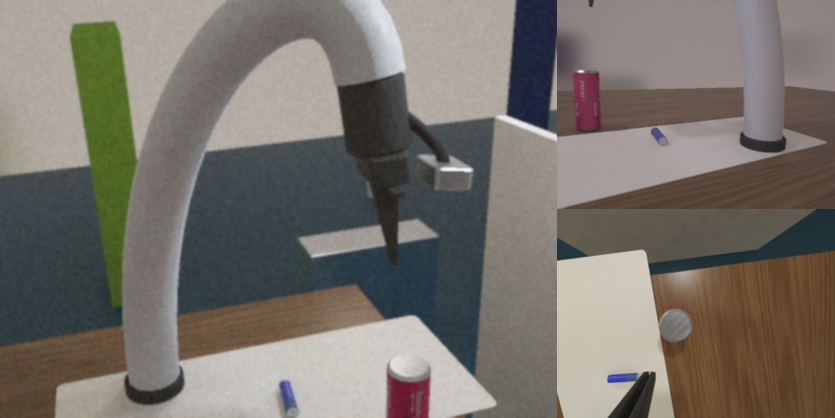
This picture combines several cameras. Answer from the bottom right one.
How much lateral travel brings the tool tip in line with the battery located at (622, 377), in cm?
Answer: left 12.2cm
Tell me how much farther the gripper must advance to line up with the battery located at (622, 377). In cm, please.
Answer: 22.1cm
